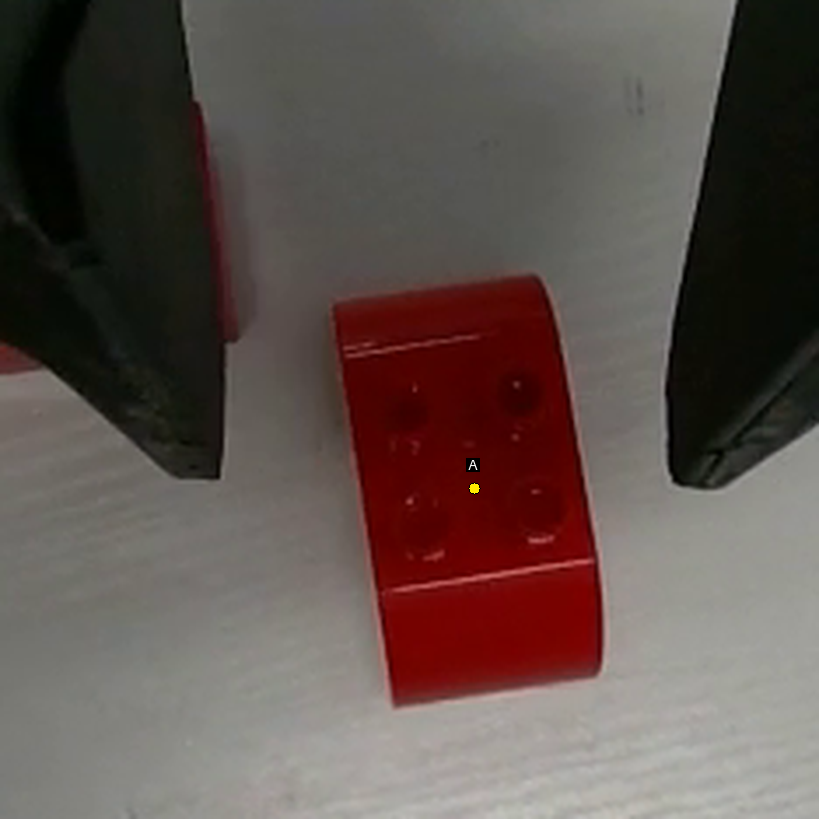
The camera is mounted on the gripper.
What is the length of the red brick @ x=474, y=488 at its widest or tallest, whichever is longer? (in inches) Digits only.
2.4
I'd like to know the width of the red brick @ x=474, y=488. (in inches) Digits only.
1.2
